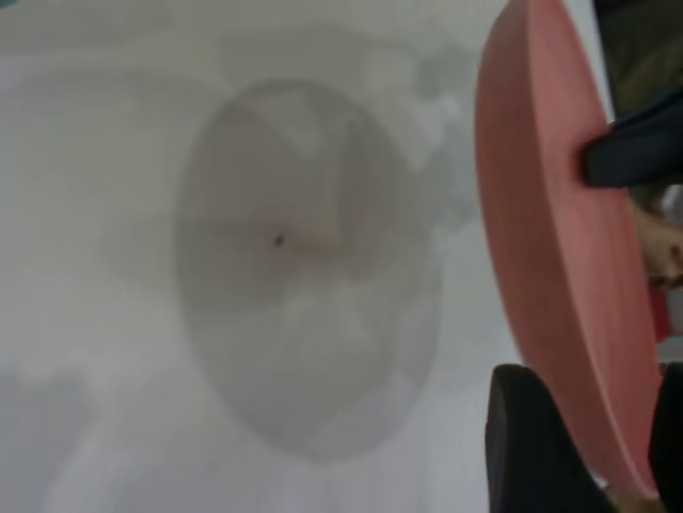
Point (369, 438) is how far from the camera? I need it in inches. Looks like 14.3 in.
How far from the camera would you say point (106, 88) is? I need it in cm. 27.9 cm or so.
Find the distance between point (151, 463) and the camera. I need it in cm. Maybe 26.9 cm.
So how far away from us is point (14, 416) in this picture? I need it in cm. About 23.4 cm from the camera.
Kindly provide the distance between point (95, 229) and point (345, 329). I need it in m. I'd say 0.148 m.
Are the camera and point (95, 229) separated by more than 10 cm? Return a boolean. True
